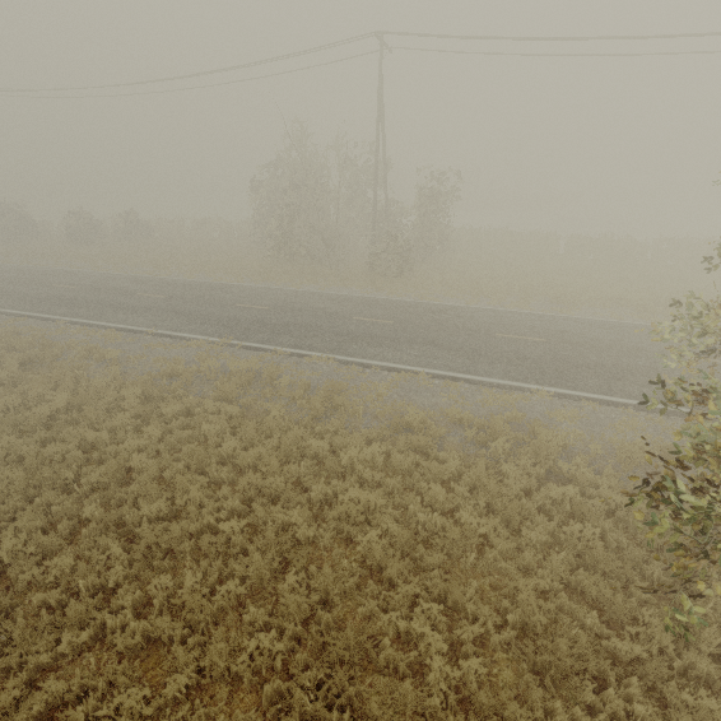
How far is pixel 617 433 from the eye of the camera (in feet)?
34.8

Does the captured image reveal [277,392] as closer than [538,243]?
Yes

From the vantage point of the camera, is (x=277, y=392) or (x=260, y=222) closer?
(x=277, y=392)

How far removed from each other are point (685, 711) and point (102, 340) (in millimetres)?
18785

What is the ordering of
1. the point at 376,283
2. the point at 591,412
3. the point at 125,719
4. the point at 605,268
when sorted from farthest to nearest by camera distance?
the point at 605,268 → the point at 376,283 → the point at 591,412 → the point at 125,719

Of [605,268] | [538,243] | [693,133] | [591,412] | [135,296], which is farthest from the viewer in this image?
[693,133]

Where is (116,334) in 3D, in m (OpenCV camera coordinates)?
(-9.98, -1.04, 16.42)

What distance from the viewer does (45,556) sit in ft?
23.9

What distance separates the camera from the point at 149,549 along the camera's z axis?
24.7 ft

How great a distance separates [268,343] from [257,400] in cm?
386

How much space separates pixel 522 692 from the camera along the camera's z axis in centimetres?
554

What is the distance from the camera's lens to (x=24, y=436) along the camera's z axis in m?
10.0

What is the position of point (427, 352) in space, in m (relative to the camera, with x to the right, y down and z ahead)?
(2.37, -0.27, 14.63)

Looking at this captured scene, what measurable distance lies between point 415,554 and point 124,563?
513 cm

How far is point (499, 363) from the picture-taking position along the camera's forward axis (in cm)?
1384

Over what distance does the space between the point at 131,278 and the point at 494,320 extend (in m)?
20.4

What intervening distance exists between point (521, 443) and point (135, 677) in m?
8.98

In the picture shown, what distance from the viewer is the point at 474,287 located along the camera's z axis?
71.7 feet

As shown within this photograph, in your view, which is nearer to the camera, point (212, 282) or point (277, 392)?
point (277, 392)

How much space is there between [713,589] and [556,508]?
2.55 metres
